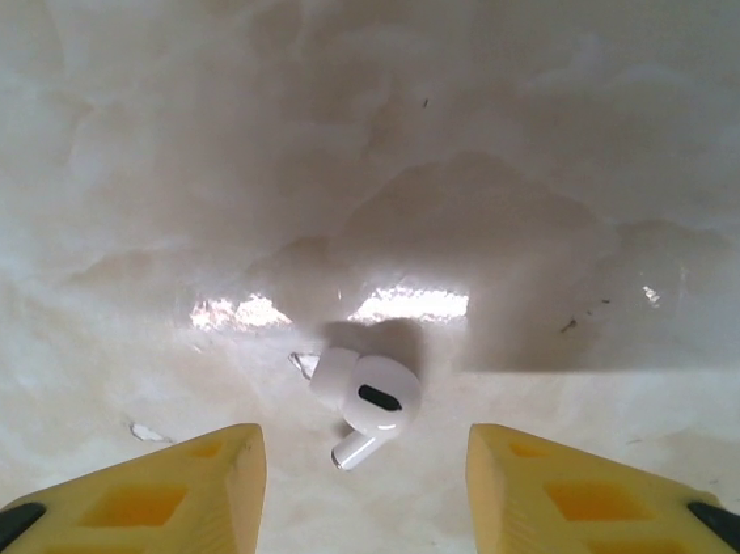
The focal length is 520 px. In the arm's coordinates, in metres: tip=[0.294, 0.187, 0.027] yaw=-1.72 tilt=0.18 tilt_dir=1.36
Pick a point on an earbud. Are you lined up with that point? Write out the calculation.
Earbud: at (372, 389)
Going straight down, the gripper lands at: (371, 426)
Gap right in the image ≈ 0.000 m
Gap up in the image ≈ 0.006 m
Image right, in the arm's axes = (cos(yaw), sin(yaw)) = (cos(-1.72), sin(-1.72)) = (-0.149, -0.989)
Image up, in the arm's axes = (-sin(yaw), cos(yaw)) = (0.989, -0.149)
Move = gap right × image right + gap up × image up = 0.000 × (-0.149, -0.989) + 0.006 × (0.989, -0.149) = (0.006, -0.001) m
New position = tip + move = (0.294, 0.187) + (0.006, -0.001) = (0.300, 0.186) m
Length of the move = √(0.006² + (-0.001)²) = 0.006 m
Lined up (within 0.02 m)? 0.006 < 0.02, so yes
